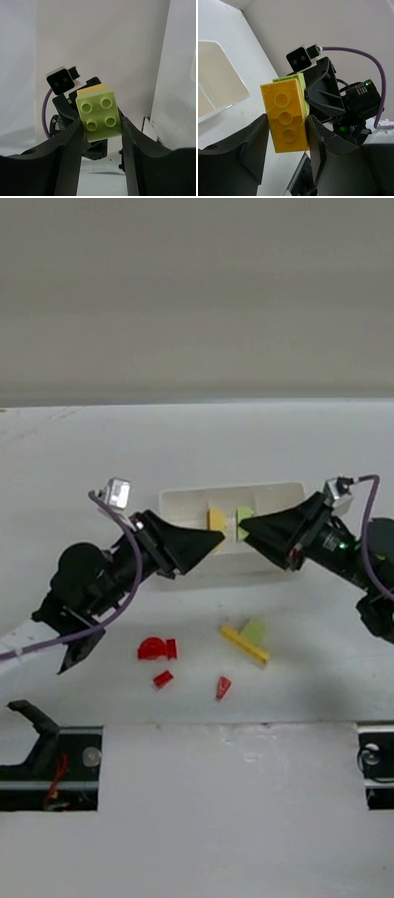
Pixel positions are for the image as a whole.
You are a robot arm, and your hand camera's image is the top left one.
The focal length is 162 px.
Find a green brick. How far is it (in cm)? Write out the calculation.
Pixel: (100, 112)
Edge pixels: (80, 116), (117, 108)
Size in the image = √((117 − 80)² + (116 − 108)²) = 38 px
Real size ≈ 3.2 cm
Distance from the camera = focal length × real size ÷ size in the image = 162 × 3.2 ÷ 38 = 13.6 cm
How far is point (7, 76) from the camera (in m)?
0.757
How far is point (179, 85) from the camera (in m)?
0.495
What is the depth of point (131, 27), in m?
0.708
